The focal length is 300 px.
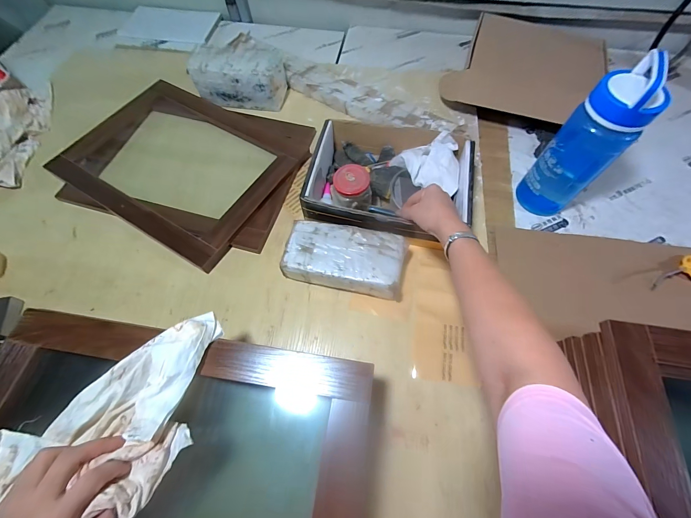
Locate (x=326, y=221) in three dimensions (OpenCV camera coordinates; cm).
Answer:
(-3.8, -7.2, 57.6)

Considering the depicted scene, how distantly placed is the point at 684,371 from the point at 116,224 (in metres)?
0.915

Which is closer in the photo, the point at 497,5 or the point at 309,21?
the point at 497,5

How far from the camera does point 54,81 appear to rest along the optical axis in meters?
0.807

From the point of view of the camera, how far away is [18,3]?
106.6cm

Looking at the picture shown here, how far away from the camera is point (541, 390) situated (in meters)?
0.236

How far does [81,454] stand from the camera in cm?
30.4

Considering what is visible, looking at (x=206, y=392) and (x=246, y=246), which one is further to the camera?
(x=246, y=246)

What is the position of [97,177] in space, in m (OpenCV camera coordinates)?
(-0.540, -0.178, 0.656)

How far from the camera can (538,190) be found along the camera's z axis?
60.0 cm

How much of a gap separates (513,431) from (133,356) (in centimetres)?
41.2

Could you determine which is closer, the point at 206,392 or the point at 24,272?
the point at 206,392

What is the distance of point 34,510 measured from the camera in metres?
0.266

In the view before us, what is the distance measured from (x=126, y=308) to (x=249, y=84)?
0.558m

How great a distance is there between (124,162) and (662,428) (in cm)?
100.4

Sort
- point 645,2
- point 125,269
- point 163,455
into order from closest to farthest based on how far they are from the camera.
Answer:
1. point 163,455
2. point 125,269
3. point 645,2

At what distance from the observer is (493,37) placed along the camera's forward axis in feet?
2.345

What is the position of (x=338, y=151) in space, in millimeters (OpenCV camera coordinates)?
(-18, -247, 689)

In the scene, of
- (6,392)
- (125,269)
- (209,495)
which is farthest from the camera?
(125,269)

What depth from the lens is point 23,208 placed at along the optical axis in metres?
0.646

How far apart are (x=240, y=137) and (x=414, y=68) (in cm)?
54.2

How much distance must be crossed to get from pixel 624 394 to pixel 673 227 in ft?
1.779

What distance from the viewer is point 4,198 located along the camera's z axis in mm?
654
